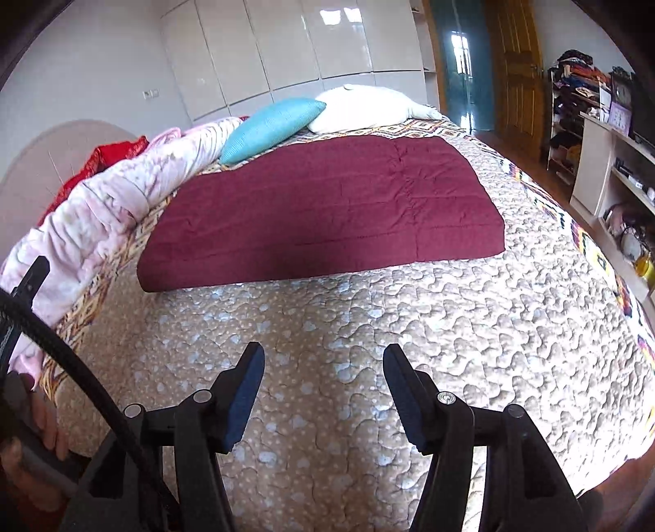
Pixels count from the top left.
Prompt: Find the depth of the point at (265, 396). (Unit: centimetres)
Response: 20.2 cm.

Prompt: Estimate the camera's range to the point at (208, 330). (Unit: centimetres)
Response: The depth is 27.6 cm.

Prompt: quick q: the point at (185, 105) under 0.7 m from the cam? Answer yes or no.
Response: No

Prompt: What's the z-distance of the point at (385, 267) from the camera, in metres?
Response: Its depth is about 0.263 m.

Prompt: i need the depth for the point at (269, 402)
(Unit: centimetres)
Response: Somewhere near 19.8 cm.

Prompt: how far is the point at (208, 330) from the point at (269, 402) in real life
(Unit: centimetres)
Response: Close to 12.8 cm.

